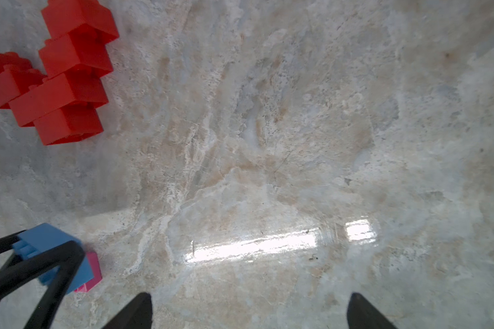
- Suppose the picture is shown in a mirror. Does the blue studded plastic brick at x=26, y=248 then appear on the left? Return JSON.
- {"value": "no"}
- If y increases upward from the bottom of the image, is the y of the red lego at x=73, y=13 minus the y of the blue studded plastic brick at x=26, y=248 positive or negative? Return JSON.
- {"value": "positive"}
